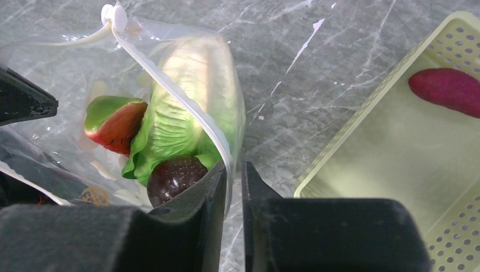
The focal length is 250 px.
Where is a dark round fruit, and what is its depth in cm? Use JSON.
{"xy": [180, 171], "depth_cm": 21.2}
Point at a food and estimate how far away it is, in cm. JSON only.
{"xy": [444, 86], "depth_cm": 30.8}
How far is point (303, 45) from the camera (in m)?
0.371
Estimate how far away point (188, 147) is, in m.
0.230
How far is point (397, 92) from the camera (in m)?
0.356
